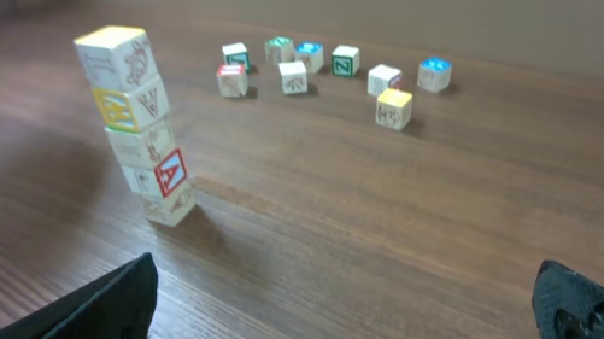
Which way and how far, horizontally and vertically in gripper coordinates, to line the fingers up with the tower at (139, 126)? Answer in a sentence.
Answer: It's 13.6 centimetres to the left and 2.9 centimetres down in the gripper's frame.
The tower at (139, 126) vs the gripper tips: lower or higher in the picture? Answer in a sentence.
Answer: The tower at (139, 126) is higher in the picture.
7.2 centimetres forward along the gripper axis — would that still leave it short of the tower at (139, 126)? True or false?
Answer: True.
